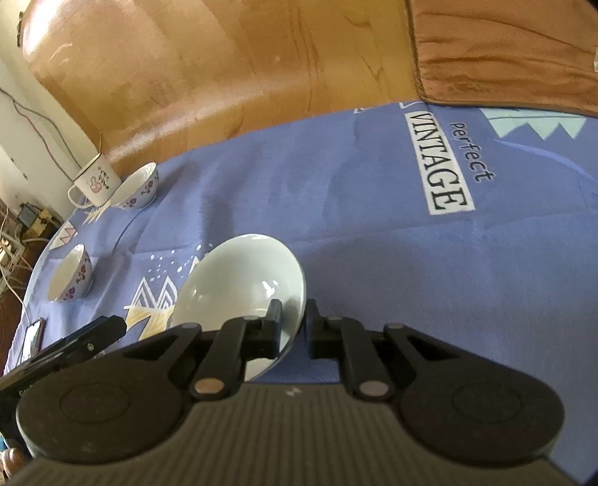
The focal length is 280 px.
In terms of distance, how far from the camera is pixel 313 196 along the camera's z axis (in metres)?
0.240

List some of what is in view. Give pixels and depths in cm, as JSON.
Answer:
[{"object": "blue tablecloth", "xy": [374, 224], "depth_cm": 19.5}, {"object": "tilted floral bowl", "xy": [239, 284], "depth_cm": 16.8}]

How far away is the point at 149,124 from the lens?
1.595ft

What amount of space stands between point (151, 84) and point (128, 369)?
529 millimetres

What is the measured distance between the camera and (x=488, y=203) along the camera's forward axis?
0.164m

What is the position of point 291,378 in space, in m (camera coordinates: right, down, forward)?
(0.001, 0.077, 0.143)

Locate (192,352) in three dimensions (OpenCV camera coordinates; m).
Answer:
(-0.029, 0.034, 0.075)

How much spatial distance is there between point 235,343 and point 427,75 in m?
0.396

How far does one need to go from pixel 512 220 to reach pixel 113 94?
25.88 inches

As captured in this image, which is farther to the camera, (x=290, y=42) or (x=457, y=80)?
(x=290, y=42)

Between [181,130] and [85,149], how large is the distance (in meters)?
0.356

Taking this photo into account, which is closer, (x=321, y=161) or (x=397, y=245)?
(x=397, y=245)

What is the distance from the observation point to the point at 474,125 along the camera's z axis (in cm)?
22.7

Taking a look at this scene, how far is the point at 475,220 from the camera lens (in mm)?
160

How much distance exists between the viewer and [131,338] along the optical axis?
20.7cm

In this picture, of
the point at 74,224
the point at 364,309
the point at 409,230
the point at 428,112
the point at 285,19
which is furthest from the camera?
the point at 74,224

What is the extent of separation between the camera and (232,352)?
72 millimetres

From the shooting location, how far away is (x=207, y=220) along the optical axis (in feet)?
0.892
